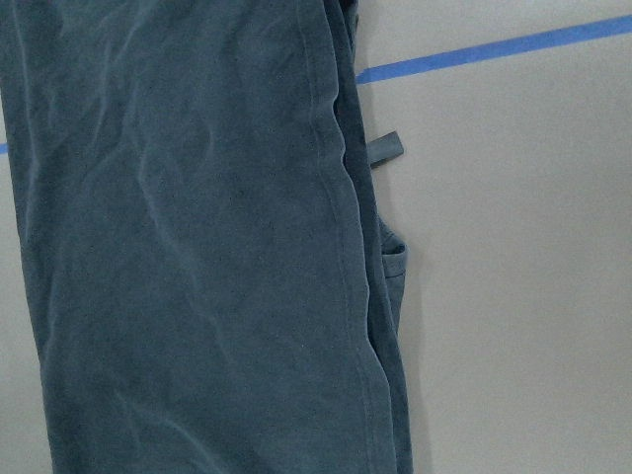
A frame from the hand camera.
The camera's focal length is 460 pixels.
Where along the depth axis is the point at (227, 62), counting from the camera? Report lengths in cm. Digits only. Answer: 35.1
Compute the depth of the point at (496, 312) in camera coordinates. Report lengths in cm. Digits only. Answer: 29.4
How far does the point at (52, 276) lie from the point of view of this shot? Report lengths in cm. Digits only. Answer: 42.3
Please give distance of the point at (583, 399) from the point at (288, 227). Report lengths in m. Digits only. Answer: 0.219
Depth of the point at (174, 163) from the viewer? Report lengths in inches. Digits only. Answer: 14.4
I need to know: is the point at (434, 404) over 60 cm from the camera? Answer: No
